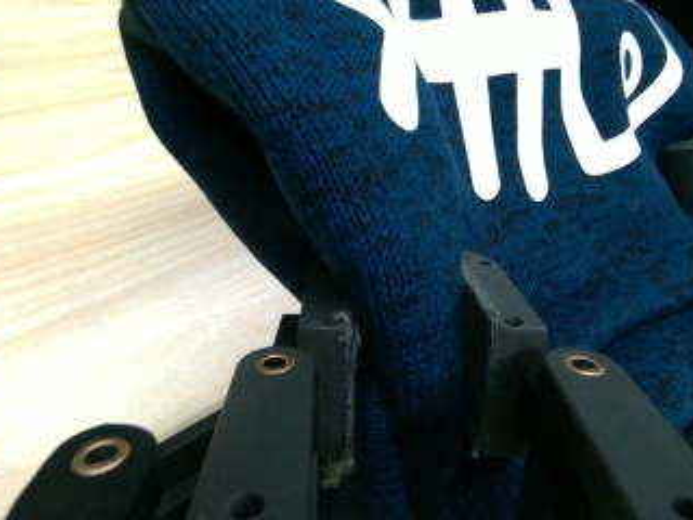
Q1. The spot at <137, 336>: how much farther than the spot at <600, 343>?
A1. about 7.4 cm

Q2. The spot at <531, 183>: how much farther than the spot at <380, 386>?
A2. about 4.0 cm

Q3. The spot at <24, 388>: how much farther than the spot at <531, 401>?
A3. about 9.9 cm

